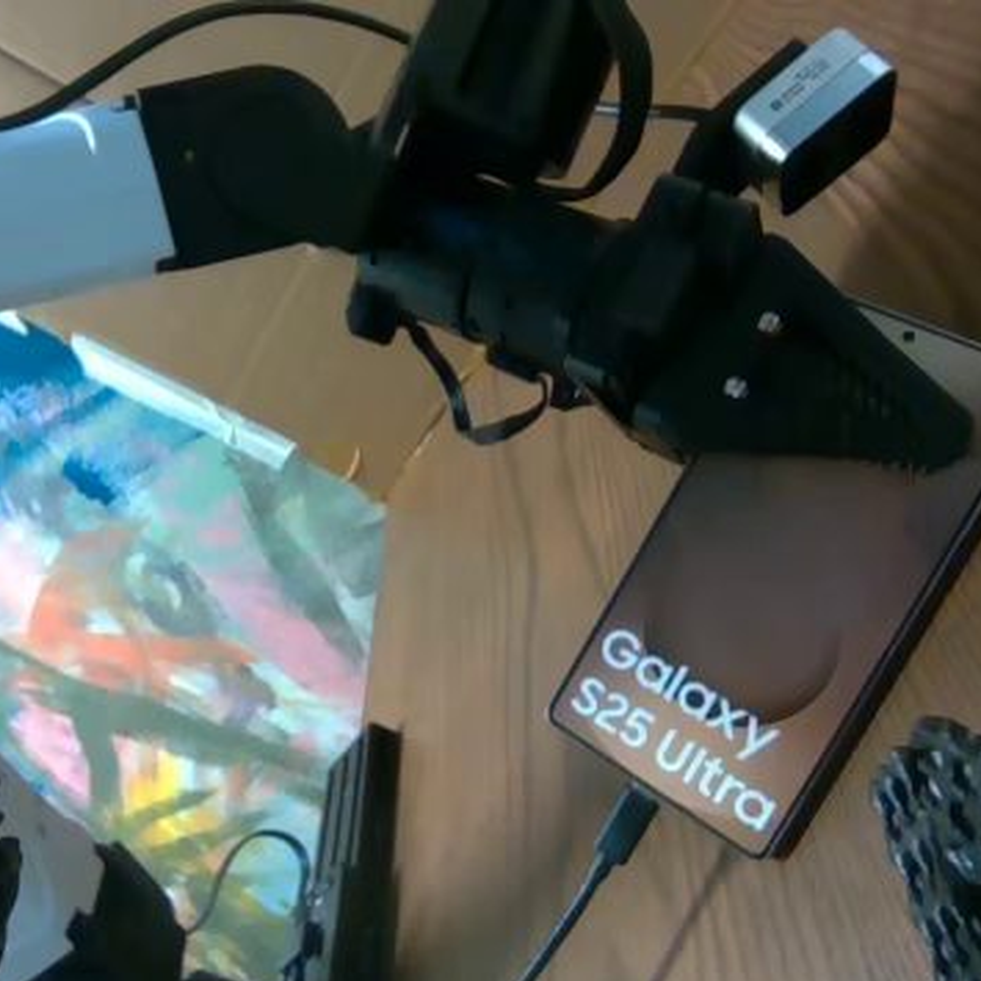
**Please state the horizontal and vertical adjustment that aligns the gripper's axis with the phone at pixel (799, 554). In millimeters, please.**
It's 112 millimetres to the right and 52 millimetres down.

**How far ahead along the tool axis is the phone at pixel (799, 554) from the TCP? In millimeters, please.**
The phone at pixel (799, 554): 156 millimetres.

